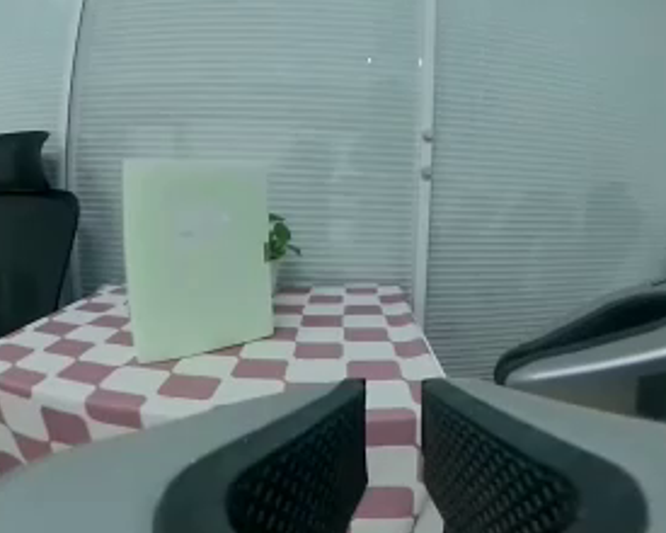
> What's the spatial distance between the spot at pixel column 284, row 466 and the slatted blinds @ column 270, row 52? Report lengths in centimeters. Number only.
108.2
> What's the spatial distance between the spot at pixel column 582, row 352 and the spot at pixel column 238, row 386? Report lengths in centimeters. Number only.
49.7
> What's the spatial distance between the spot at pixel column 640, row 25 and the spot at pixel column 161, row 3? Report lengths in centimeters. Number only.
162.3
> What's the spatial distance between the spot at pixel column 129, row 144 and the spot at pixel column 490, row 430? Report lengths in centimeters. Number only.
120.4
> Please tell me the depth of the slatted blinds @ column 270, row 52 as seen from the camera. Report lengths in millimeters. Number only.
931
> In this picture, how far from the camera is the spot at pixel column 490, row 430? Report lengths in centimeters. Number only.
7.3
